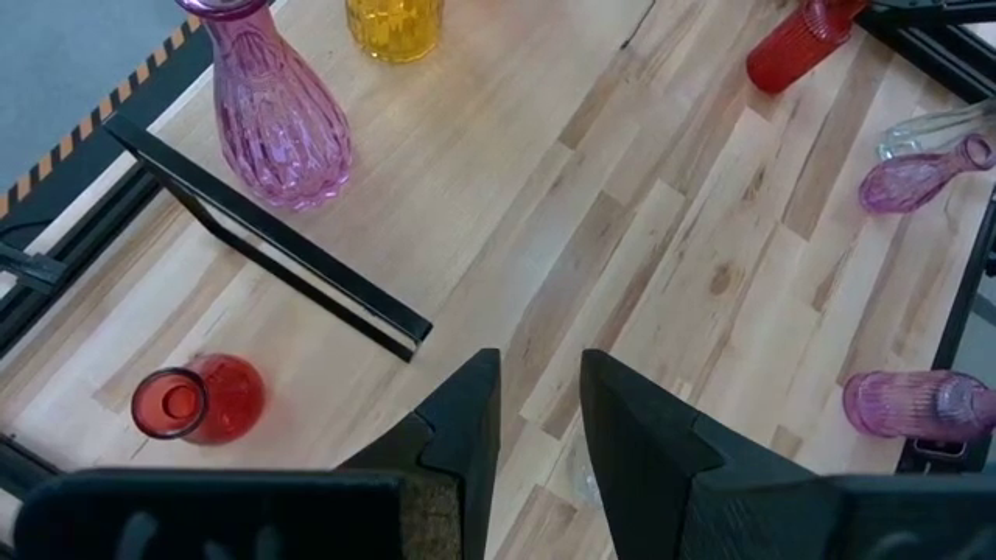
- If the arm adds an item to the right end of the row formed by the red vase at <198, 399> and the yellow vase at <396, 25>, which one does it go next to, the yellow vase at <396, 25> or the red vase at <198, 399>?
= the yellow vase
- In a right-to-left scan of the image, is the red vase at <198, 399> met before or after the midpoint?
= after
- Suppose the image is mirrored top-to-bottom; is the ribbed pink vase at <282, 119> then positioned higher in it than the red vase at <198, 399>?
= no
